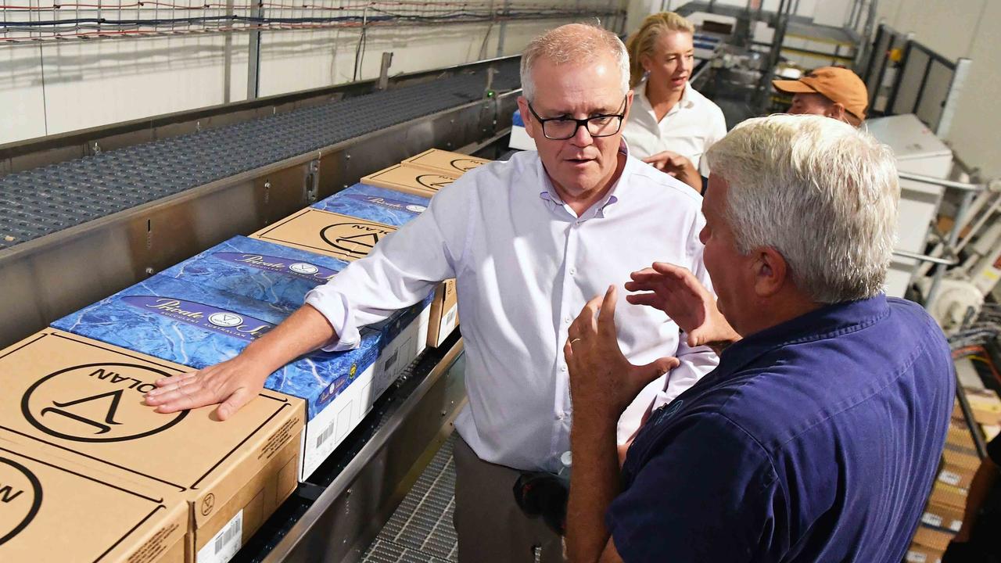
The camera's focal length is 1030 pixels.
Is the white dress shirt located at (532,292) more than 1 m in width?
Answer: no
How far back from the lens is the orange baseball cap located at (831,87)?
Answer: Close to 2.62 m.
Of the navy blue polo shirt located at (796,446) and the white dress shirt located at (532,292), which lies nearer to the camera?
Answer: The closer one is the navy blue polo shirt.
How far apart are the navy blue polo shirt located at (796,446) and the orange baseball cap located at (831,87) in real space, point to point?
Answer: Straight line: 1.78 m.
